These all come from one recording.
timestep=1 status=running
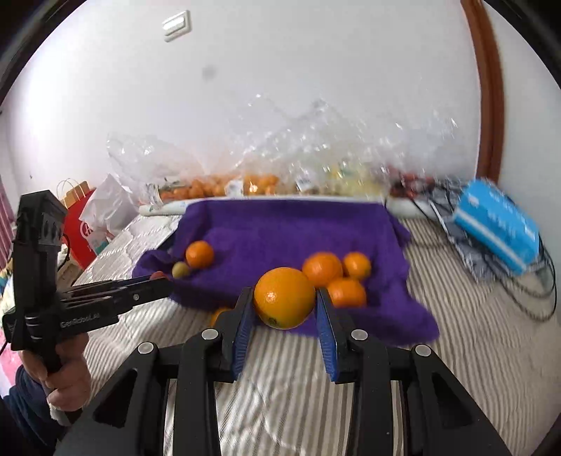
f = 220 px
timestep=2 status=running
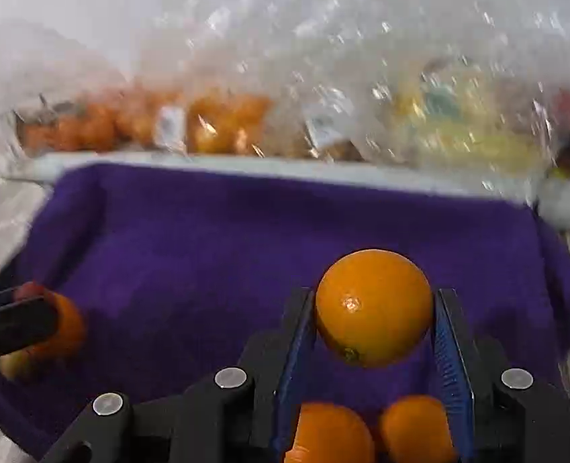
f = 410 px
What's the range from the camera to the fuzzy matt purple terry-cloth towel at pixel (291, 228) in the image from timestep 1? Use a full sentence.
The fuzzy matt purple terry-cloth towel at pixel (291, 228) in the image from timestep 1 has a depth from the camera of 34.6 centimeters.
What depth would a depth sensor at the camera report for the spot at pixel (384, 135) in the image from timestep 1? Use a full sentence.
Along the camera's viewing axis, the spot at pixel (384, 135) in the image from timestep 1 is 36.6 centimeters out.
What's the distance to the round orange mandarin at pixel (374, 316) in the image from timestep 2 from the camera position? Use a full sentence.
From where the picture was taken, the round orange mandarin at pixel (374, 316) in the image from timestep 2 is about 10.3 centimeters away.
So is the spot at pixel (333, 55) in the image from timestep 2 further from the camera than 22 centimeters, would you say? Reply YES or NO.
YES.
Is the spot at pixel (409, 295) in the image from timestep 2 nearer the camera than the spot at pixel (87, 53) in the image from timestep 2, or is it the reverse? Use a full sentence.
Between the spot at pixel (409, 295) in the image from timestep 2 and the spot at pixel (87, 53) in the image from timestep 2, the one that comes first in depth is the spot at pixel (409, 295) in the image from timestep 2.
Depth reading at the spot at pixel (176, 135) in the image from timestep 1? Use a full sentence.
Relative to the camera, the spot at pixel (176, 135) in the image from timestep 1 sits at a depth of 50.3 centimeters.
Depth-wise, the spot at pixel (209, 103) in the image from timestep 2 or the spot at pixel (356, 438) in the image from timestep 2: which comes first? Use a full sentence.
Comparing how far the spot at pixel (209, 103) in the image from timestep 2 and the spot at pixel (356, 438) in the image from timestep 2 are from the camera, the nearer is the spot at pixel (356, 438) in the image from timestep 2.
